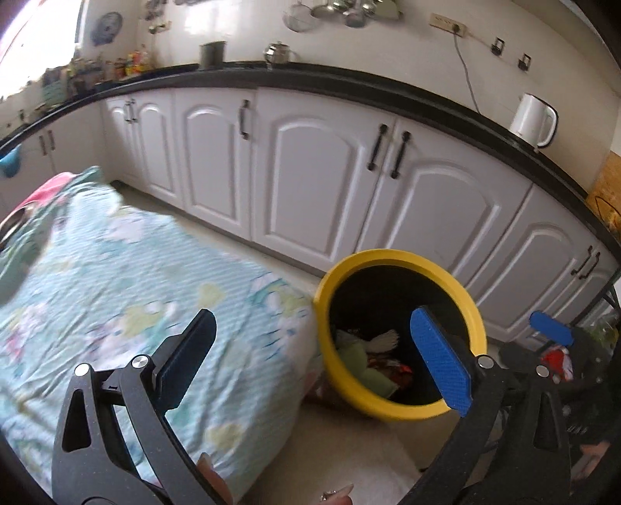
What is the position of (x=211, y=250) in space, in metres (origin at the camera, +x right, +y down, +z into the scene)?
(-0.120, 0.003, 0.273)

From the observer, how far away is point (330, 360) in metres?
0.242

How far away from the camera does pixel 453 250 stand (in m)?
0.609

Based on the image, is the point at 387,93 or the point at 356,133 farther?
the point at 356,133

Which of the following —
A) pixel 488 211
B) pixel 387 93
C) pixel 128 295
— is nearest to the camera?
pixel 128 295

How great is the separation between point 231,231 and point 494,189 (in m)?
0.947

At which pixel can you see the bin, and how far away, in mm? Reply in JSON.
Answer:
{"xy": [395, 256], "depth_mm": 384}

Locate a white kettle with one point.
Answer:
(532,120)

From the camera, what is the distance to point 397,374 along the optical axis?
0.405 meters

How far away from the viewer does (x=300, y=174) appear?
67.8cm

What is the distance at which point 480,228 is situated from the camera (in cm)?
53.3

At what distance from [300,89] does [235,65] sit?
713 millimetres

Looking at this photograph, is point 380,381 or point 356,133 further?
point 356,133

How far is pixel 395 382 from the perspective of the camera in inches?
15.18

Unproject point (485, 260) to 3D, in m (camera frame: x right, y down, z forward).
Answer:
(0.523, 0.039, 0.573)

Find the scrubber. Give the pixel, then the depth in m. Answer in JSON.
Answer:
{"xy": [357, 357], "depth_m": 0.385}

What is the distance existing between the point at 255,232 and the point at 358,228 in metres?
0.408

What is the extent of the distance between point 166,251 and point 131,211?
0.128 metres

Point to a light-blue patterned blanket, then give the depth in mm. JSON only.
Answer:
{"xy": [116, 295], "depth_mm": 195}

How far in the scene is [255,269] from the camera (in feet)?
0.895

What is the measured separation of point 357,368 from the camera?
37.8cm
